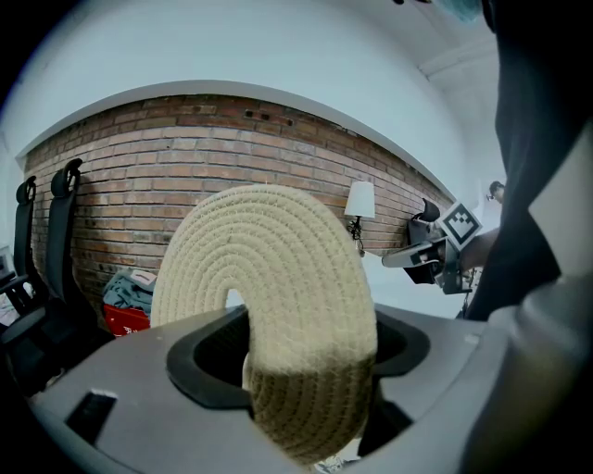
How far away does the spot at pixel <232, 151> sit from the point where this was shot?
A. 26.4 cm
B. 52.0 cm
B
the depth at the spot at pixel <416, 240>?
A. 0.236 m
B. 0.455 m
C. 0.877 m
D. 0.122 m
C
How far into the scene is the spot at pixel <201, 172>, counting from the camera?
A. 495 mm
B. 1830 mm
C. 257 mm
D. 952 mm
A
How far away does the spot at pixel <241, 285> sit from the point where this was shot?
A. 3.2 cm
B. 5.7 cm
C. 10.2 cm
C
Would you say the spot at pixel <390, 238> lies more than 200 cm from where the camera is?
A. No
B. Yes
A
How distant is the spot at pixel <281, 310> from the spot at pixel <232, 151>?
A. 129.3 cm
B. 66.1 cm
B
